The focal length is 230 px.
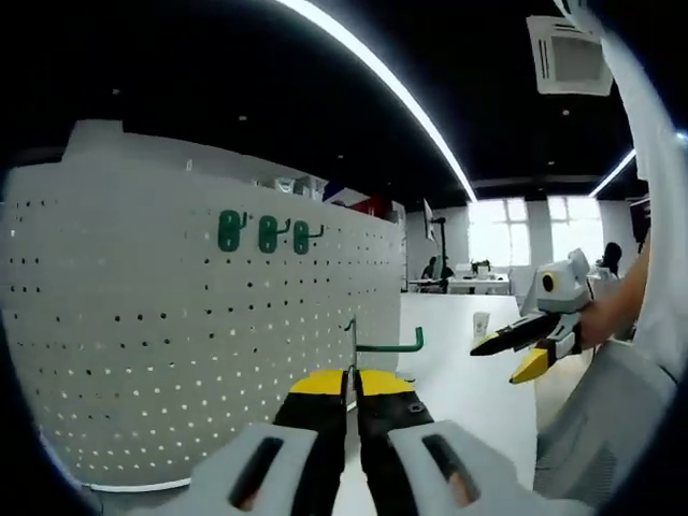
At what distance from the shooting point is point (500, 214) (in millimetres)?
4687

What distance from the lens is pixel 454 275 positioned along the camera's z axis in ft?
13.016

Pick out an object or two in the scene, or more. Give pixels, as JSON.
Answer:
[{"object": "board", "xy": [161, 355]}, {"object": "hook", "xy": [385, 348]}]

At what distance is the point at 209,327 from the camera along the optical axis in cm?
19.8

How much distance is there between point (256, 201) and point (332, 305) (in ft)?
0.626

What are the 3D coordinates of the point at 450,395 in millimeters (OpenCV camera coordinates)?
(220, 282, 389)

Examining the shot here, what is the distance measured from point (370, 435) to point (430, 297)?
1.855 metres

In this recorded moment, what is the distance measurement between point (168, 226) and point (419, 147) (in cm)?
378.7

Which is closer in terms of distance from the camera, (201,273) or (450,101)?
(201,273)

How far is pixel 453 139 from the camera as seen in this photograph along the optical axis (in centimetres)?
291.9

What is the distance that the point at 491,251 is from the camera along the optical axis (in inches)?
185.74

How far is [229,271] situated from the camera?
220 millimetres

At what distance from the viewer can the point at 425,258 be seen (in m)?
5.217

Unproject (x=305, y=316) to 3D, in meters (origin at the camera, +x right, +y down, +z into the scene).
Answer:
(-0.058, 0.074, 0.304)

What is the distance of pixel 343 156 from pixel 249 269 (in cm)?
349.8

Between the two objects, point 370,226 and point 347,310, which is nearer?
point 347,310

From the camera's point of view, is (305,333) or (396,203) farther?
(396,203)

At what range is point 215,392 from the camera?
0.192 meters
